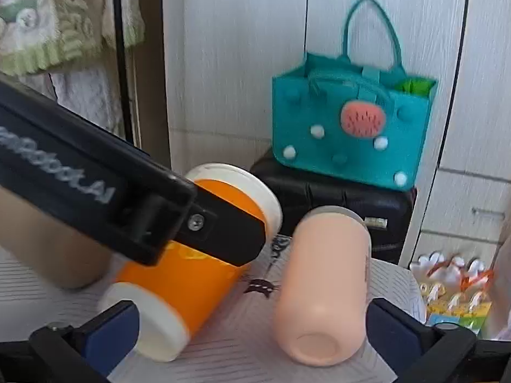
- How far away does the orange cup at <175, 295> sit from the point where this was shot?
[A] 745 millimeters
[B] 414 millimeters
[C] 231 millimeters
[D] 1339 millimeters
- C
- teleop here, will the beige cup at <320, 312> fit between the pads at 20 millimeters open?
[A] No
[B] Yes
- A
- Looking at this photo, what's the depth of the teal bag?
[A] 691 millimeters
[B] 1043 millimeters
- A
